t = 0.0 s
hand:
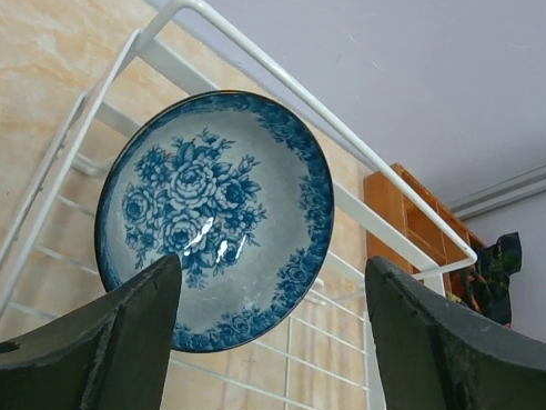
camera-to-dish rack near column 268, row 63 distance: 18.7 cm
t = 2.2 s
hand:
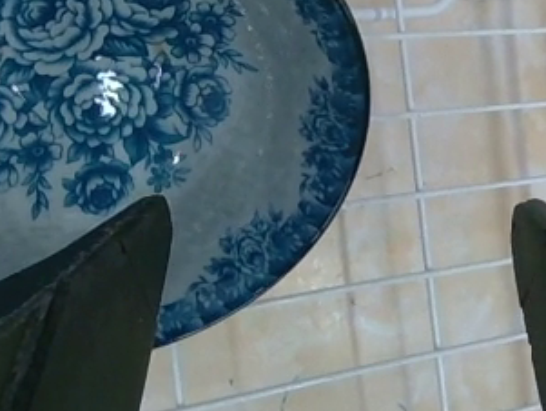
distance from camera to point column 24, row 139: 18.8 cm
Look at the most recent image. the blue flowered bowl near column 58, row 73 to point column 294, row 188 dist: 6.6 cm
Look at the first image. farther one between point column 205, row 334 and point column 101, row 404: point column 205, row 334
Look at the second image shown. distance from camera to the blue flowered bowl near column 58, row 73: 18.2 cm
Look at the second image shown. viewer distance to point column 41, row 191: 19.3 cm
